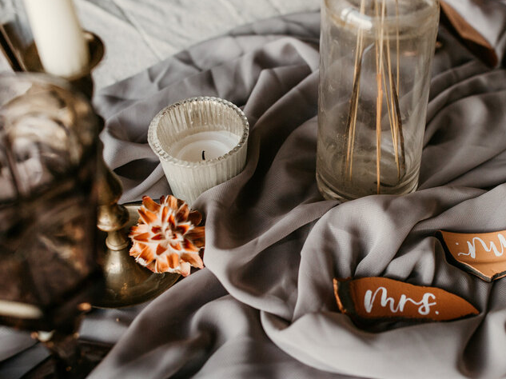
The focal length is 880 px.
**How far is the terracotta place card located at (397, 301) from the tall brass candlestick located at (113, 215)? [inches]**
About 6.7 in.

**From end to end, how long is the terracotta place card located at (397, 301)? [inches]**
About 3.3 in.

**In this picture, how far from the camera is the tall brass candlestick located at (113, 215)? [inches]**
About 19.9 in.

